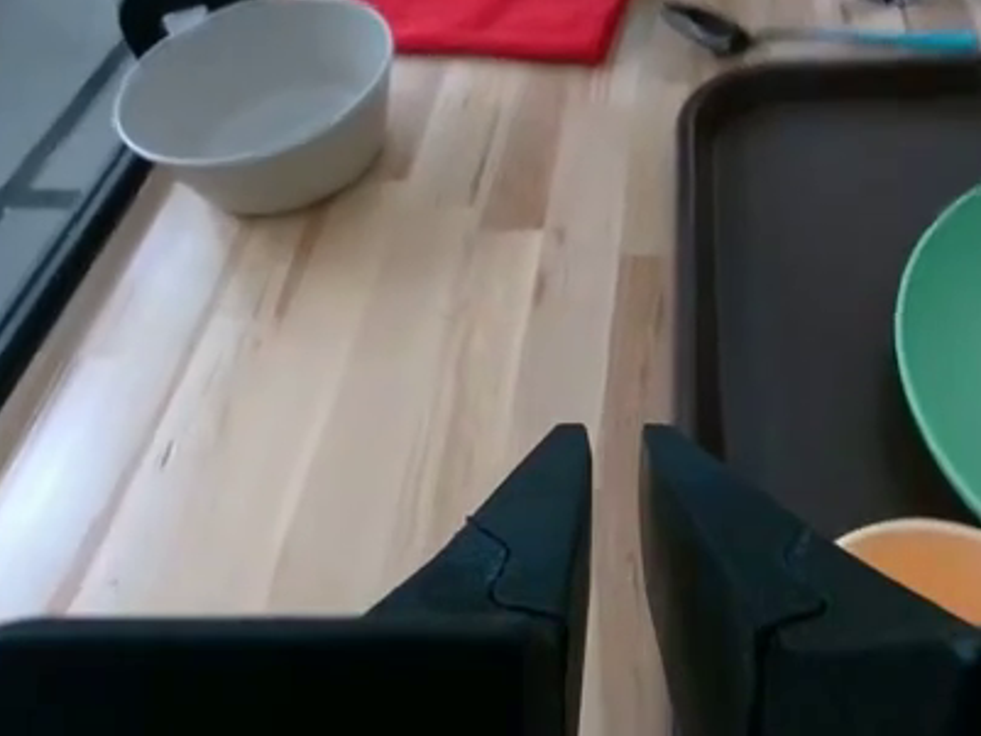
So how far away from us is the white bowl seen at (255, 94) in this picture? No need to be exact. About 0.55 m.
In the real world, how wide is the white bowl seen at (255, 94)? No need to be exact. About 0.16 m.
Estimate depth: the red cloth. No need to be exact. About 0.60 m.
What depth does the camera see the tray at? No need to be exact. About 0.47 m.
